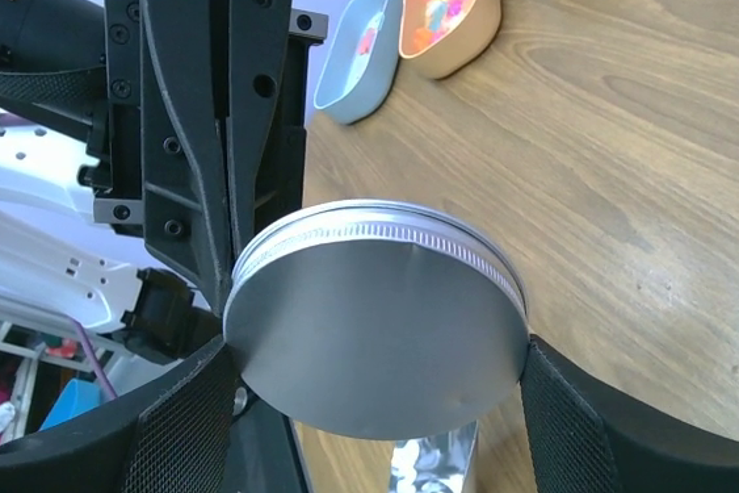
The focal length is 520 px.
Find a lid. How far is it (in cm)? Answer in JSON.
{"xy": [372, 341], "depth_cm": 12.8}
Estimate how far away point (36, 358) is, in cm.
228.4
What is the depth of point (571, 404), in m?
0.092
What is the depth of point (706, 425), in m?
0.250
